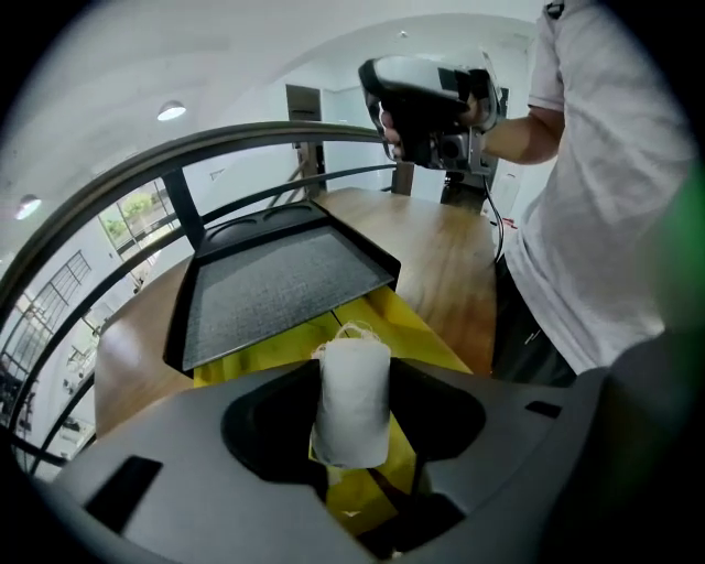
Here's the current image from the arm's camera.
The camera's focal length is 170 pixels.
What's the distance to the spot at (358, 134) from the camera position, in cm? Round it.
61

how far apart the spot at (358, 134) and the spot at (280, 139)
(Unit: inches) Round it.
16

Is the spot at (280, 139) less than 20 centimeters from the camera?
No

